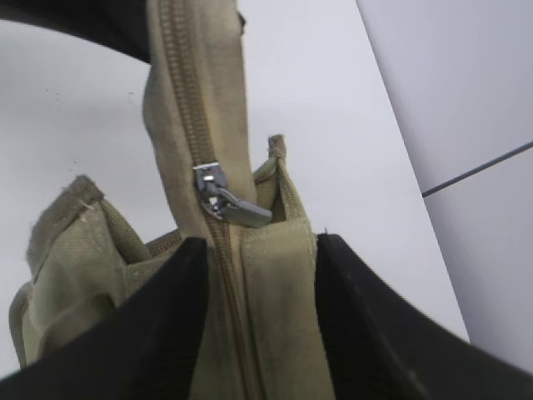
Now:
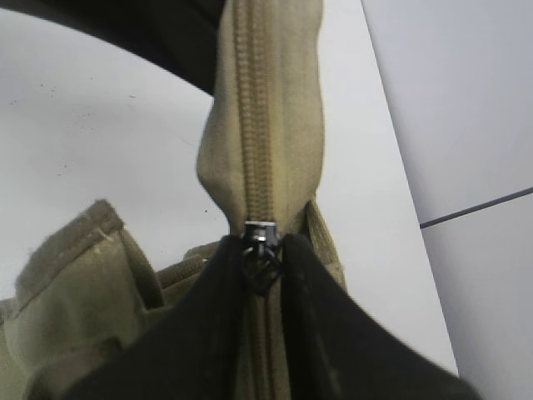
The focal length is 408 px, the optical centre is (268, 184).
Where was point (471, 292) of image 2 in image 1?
[478, 252]
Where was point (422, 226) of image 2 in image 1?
[424, 194]
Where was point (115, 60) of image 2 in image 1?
[112, 61]
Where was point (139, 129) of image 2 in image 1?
[140, 123]
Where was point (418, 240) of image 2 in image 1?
[421, 208]
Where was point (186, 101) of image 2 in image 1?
hidden
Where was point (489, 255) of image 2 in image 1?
[492, 215]
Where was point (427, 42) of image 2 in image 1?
[415, 12]
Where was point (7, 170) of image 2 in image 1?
[22, 171]
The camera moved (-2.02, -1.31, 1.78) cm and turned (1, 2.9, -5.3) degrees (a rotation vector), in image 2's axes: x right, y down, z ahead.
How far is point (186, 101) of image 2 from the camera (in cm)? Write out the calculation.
In image 1: hidden, so can't triangulate
Depth: about 37.1 cm
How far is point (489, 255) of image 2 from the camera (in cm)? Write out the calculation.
In image 1: (492, 215)
Lens distortion: small
With the camera's turn undone = (492, 215) rotated by (-1, -2.9, 5.3) degrees = (462, 240)
Shift in x = 462 - 489 = -27 px
Pixels from centre = 462 - 268 = 194 px
Depth = (focal length * move right - pixels from centre * move ahead) / shift = (408 * (-2.02) - 194 * 1.78) / (-27) = (-824.16 - 345.32) / (-27) = -1169.48 / (-27) = 43.3 cm
